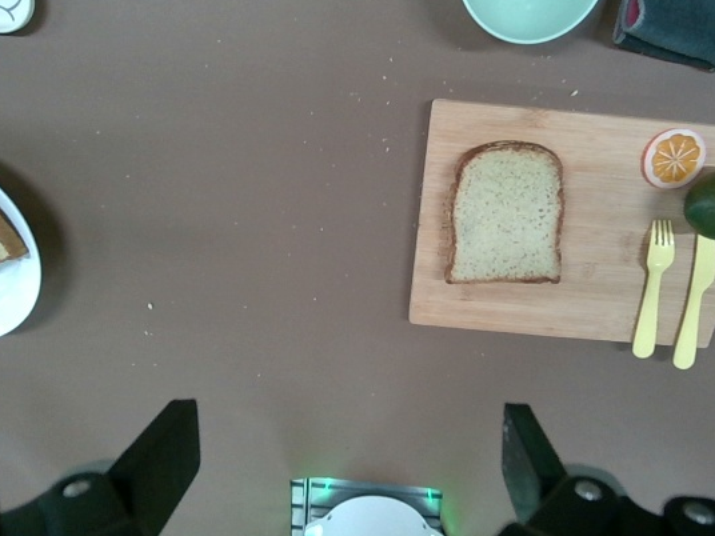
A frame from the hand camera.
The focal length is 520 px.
A card covers exactly one half of the image, left or right. Which half must it be if the cutting board at pixel (614, 206) is showing? Left.
Is the cutting board at pixel (614, 206) closer to the image's right edge than to its left edge? Yes.
